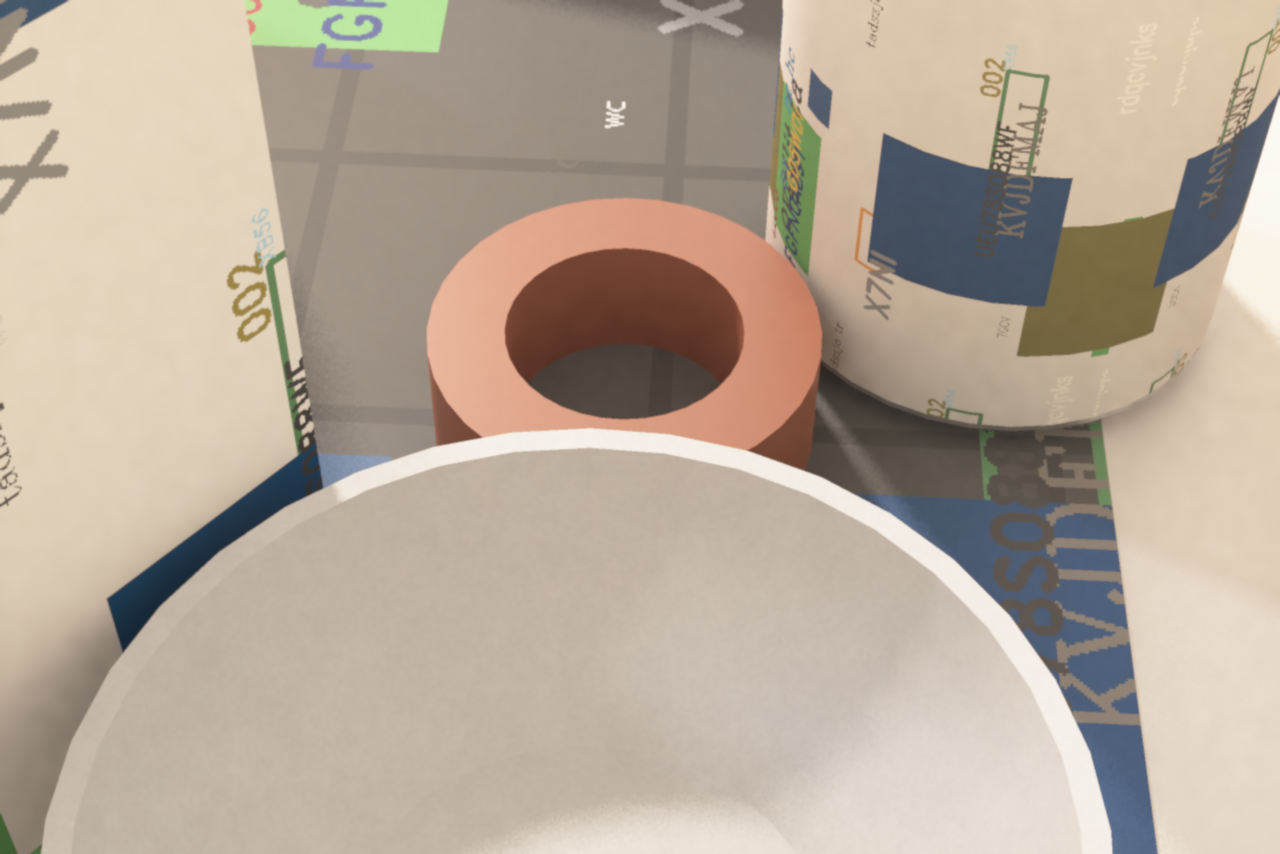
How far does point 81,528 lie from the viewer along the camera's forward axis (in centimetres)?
21.9

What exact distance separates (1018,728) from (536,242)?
0.337 feet

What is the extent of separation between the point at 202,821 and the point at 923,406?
0.114 metres

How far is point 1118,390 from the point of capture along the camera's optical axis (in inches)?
11.12

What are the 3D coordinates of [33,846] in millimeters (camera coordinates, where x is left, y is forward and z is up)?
(71, 242, -49)

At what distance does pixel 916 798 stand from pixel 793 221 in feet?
0.284

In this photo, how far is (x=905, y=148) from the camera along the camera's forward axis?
25.5cm

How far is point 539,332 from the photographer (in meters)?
0.291

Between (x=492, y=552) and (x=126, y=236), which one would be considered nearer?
(x=126, y=236)

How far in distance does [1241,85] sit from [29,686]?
0.157 m

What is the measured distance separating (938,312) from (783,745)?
0.063m

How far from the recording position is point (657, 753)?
0.249m

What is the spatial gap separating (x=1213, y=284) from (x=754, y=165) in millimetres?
78

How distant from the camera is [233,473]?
0.771ft

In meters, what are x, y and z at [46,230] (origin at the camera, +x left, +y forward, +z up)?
(0.055, 0.193, 0.018)

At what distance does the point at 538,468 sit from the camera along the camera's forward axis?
24.4 cm

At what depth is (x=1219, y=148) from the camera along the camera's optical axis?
0.255 m

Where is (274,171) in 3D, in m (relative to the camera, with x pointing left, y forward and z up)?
(0.057, 0.325, 0.040)

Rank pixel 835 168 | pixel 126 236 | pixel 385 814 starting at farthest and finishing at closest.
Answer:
pixel 835 168, pixel 385 814, pixel 126 236

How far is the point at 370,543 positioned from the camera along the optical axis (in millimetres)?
241

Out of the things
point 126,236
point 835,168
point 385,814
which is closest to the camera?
point 126,236

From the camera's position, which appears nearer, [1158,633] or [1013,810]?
[1013,810]
